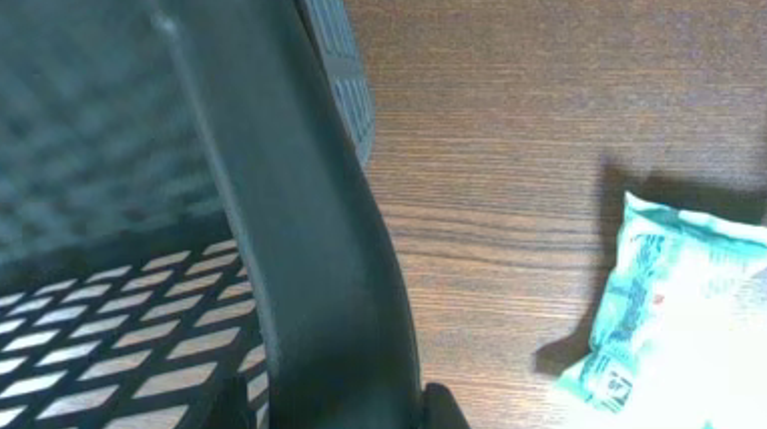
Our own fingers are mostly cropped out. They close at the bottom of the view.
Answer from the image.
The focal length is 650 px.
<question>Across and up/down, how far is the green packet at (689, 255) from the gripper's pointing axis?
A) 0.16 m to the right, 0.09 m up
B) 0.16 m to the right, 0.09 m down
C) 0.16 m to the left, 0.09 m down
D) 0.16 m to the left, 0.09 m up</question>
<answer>B</answer>
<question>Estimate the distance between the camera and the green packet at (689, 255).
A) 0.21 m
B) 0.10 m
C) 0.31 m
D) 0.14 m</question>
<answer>C</answer>
